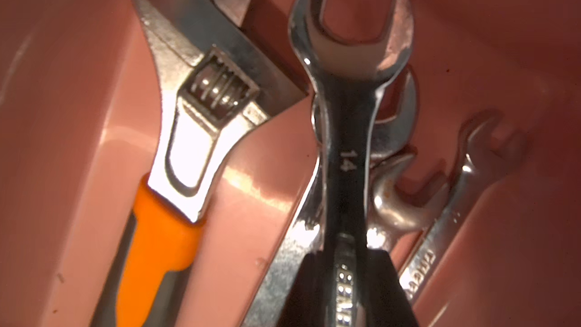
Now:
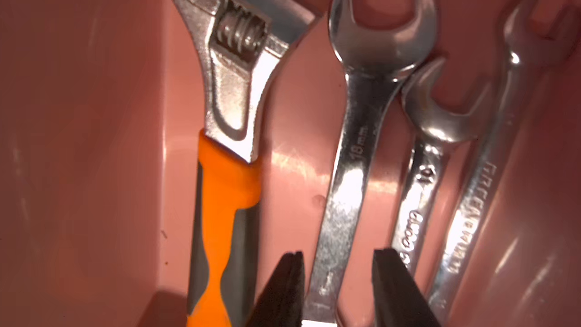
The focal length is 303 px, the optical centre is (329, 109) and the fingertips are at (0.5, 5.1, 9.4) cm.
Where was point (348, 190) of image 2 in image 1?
[294, 259]
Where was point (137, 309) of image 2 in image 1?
out of view
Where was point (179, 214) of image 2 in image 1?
[88, 258]
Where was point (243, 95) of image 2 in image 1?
[204, 152]
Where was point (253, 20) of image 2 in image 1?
[236, 80]
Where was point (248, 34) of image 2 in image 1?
[228, 93]
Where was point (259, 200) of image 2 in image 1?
[193, 260]
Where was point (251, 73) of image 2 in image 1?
[219, 131]
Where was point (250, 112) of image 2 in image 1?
[207, 170]
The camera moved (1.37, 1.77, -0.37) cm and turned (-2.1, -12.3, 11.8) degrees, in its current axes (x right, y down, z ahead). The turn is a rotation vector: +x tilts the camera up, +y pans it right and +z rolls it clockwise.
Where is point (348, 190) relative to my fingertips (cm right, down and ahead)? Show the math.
Match in image 1: (294, 259)
Lens distortion: small
With the camera's turn undone = (294, 259) rotated by (2.1, 12.3, -11.8) degrees = (389, 244)
Shift in y = 244 − 190 = 54 px
Pixels from centre = 244 − 109 = 135 px
Depth = (focal length × move down − pixels from centre × move ahead) / shift = (303 × 1.77 − 135 × (-0.37)) / 54 = (536.31 − (-49.95)) / 54 = 586.26 / 54 = 10.9 cm
Right of the camera ≈ 0.7 cm
Down from the camera ≈ 2.7 cm
From the fingertips = (right, down, depth) − fingertips = (0.7, 2.7, 10.9) − (0.5, 5.1, 9.4) = (0.2, -2.4, 1.5) cm
If I closed now, would that point be between the fingertips? no
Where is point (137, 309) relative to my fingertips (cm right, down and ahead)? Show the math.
Match in image 1: out of view, so can't triangulate
Depth by eye ≈ 12.7 cm
Right of the camera ≈ -8.1 cm
Down from the camera ≈ 7.8 cm
From the fingertips = (right, down, depth) − fingertips = (-8.1, 7.8, 12.7) − (0.5, 5.1, 9.4) = (-8.6, 2.7, 3.3) cm
If I closed now, would that point be between the fingertips? no
